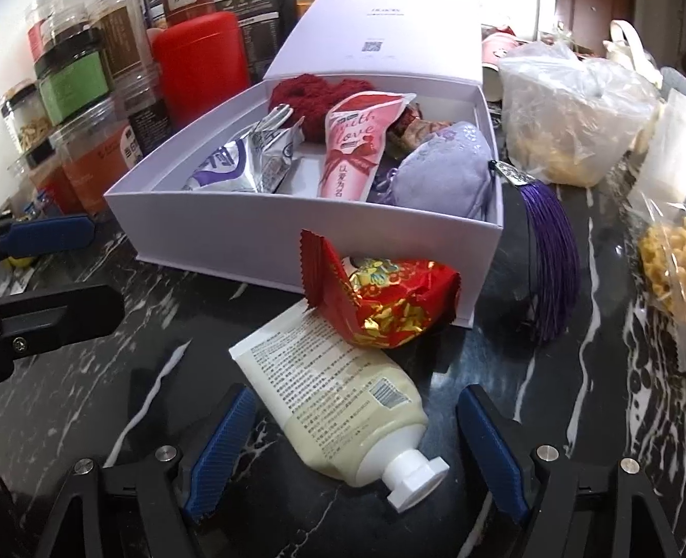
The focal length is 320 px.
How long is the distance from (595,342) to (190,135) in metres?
0.31

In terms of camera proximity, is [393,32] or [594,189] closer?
[594,189]

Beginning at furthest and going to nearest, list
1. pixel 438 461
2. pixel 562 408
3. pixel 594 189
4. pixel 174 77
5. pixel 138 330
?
pixel 174 77, pixel 594 189, pixel 138 330, pixel 562 408, pixel 438 461

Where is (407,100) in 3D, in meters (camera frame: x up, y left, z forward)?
(0.123, -0.042, 0.189)

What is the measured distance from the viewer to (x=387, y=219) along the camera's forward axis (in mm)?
111

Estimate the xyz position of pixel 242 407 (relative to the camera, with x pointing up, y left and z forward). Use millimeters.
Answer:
(-45, 36, 103)

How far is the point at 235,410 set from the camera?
0.10 meters

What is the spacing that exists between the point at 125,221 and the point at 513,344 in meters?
0.23

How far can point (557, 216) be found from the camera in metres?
0.11

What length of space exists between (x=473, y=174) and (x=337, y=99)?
0.516 ft

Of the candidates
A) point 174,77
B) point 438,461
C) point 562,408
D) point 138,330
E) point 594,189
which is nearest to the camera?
point 438,461

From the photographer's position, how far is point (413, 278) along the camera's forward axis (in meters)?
0.10

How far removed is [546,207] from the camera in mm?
109

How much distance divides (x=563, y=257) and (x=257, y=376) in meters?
0.14

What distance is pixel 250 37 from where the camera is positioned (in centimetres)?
30.9

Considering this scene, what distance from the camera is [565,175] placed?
0.655 feet

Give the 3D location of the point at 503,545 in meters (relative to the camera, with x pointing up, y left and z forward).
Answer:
(-0.096, -0.058, 0.073)

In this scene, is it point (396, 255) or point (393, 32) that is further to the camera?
point (393, 32)

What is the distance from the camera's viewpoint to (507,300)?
146mm

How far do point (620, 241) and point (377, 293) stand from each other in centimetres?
20.9

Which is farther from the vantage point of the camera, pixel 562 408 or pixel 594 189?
pixel 594 189

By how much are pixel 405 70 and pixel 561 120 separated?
0.15 metres

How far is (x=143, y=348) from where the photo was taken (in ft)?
0.48
